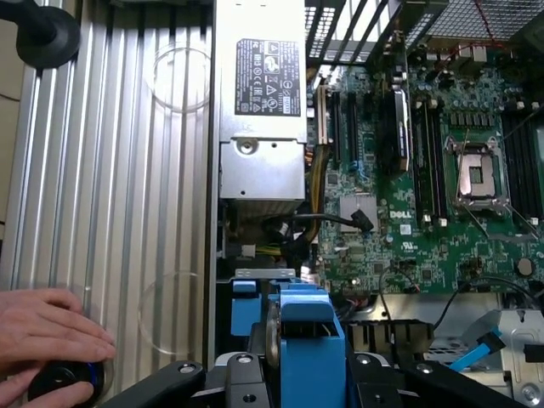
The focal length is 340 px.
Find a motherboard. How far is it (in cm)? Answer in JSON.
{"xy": [454, 212], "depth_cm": 40.9}
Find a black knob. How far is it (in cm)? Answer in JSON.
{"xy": [59, 374], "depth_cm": 32.4}
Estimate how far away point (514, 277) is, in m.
0.404
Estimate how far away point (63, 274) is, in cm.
39.0
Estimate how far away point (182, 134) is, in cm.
42.6
